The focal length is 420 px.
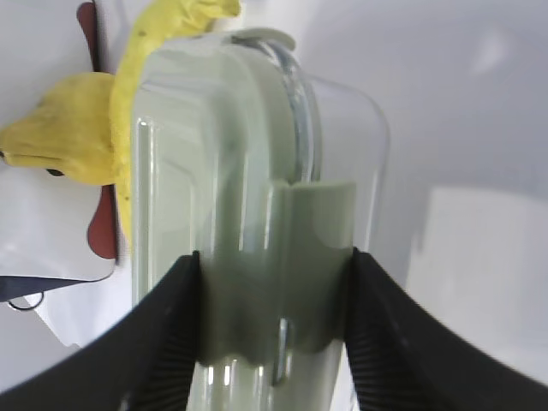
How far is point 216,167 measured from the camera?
0.100m

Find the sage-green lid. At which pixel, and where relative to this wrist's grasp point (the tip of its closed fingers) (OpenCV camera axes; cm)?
[256,170], offset (-0.3, -3.0, -2.7)

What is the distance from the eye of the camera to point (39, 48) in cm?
30.2

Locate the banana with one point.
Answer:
[129,102]

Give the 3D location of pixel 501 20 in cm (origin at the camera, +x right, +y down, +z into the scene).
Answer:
(6.6, -4.9, 12.4)

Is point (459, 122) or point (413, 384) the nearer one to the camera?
point (413, 384)

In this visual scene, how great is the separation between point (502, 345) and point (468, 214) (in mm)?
44

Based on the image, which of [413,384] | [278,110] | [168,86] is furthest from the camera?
[168,86]

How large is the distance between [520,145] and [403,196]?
43 mm

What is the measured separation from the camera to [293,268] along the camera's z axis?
0.094m

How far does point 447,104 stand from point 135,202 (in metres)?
0.113

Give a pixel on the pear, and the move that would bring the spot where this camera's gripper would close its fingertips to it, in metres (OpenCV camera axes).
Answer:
(56,141), offset (-0.130, -0.054, 0.132)

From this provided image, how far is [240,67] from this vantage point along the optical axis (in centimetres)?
10.0

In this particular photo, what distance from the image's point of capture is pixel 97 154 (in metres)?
0.263

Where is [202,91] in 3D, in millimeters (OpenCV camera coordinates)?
(-19, -25, 108)

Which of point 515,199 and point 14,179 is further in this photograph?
point 14,179

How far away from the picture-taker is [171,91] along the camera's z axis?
0.403 feet

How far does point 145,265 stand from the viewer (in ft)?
0.511

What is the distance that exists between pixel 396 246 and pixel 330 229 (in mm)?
75

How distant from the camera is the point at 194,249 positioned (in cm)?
11.8
